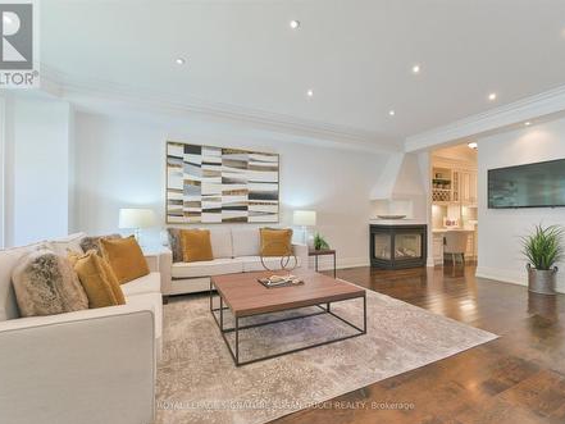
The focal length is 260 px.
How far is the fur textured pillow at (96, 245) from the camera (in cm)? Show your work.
Endpoints: (81, 240), (122, 237)
Actual size ≈ 38.2 cm
Apparent size = √((122 − 81)² + (240 − 237)²) = 41 px
Distance = focal length × actual size ÷ apparent size = 260 × 38.2 ÷ 41 = 242.2 cm
